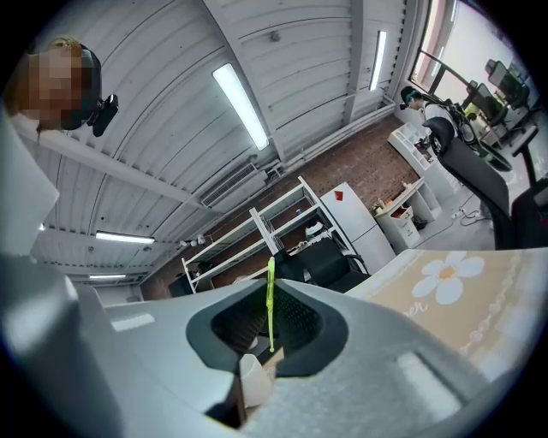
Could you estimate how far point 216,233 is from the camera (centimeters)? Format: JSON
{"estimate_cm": 308.2}
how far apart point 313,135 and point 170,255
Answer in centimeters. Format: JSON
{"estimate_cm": 518.9}
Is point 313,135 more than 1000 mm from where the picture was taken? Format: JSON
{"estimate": true}
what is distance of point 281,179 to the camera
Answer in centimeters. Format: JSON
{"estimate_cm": 285.6}
